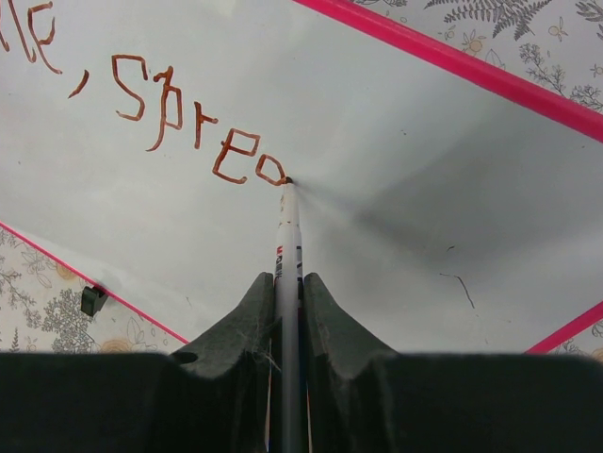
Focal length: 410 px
Q: The marker at pixel 288,235 closer than 9.1 cm to the lens?
A: Yes B: No
A: B
Q: What depth would a depth sensor at the camera report for the writing at pixel 168,109?
A: 6.6 cm B: 19.2 cm C: 11.3 cm
A: B
Q: Distance, point 234,189 to the writing at pixel 168,109?
A: 9.6 cm B: 4.9 cm
A: B
Q: point 234,189 further than 31 cm from cam
A: Yes B: No
A: B
